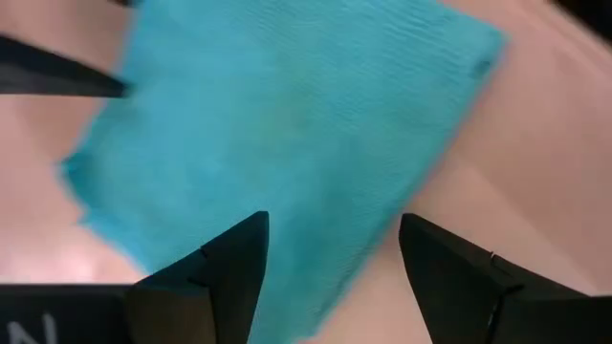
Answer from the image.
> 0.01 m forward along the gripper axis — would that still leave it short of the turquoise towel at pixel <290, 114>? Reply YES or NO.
YES
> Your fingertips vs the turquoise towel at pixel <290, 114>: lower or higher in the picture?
Lower.
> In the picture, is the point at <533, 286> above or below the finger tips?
Below.
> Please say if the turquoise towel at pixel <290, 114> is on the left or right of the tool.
Left.
